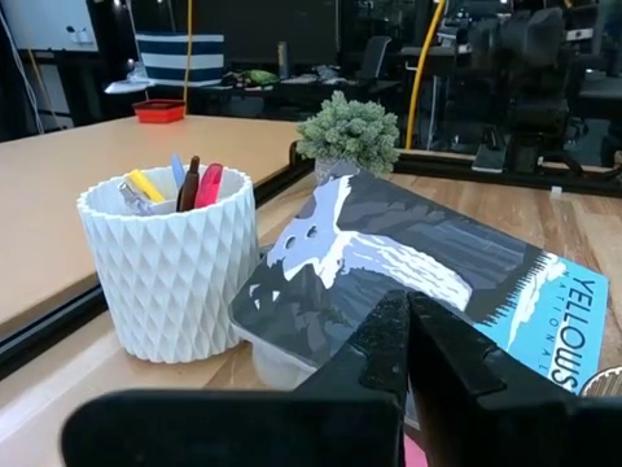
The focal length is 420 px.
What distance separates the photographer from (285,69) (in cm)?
242.7

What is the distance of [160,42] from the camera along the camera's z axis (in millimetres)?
2312

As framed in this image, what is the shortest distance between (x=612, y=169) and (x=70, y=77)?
452.6 cm

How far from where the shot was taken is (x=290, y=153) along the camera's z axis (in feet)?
2.774

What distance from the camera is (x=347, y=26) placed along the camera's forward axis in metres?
3.080

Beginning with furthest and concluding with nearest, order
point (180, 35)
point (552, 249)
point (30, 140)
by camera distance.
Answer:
point (180, 35)
point (30, 140)
point (552, 249)

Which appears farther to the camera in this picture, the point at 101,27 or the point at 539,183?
the point at 101,27

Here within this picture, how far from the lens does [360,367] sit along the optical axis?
6.4 cm

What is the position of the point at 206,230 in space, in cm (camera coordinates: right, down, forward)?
(-6.8, -0.2, 28.6)

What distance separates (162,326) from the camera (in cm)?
30.6

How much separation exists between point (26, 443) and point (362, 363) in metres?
0.295

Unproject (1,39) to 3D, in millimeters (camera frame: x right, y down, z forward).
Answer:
(-2572, -1623, 3809)

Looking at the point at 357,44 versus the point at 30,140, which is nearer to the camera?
the point at 30,140

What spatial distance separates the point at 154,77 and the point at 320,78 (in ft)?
3.017

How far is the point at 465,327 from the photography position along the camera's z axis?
0.078 m

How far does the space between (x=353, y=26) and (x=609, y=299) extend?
122.94 inches

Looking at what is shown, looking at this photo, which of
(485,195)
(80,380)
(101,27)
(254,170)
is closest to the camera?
(80,380)

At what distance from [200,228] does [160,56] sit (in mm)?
2386

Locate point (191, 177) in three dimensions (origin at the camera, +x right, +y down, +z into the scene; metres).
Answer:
(-0.094, -0.045, 0.345)

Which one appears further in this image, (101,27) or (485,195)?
(101,27)

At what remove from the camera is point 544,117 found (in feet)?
1.961

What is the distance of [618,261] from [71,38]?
15.006 feet

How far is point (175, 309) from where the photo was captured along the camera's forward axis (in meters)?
0.301
